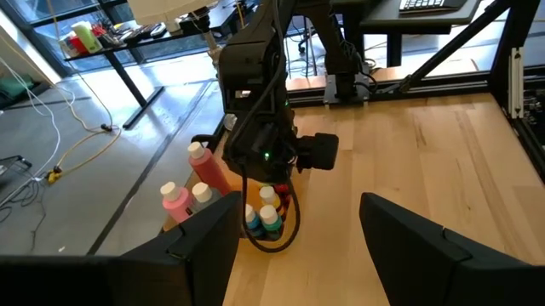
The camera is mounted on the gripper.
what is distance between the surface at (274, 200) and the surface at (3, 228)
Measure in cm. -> Straight line: 276.6 centimeters.
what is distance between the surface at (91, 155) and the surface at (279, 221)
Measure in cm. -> Straight line: 278.1 centimeters.
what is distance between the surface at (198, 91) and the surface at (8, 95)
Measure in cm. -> Straight line: 332.5 centimeters.
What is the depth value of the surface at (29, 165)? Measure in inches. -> Approximately 108.1 inches.
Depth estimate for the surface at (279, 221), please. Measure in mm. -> About 479 millimeters.
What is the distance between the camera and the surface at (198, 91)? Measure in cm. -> The depth is 305.8 centimeters.
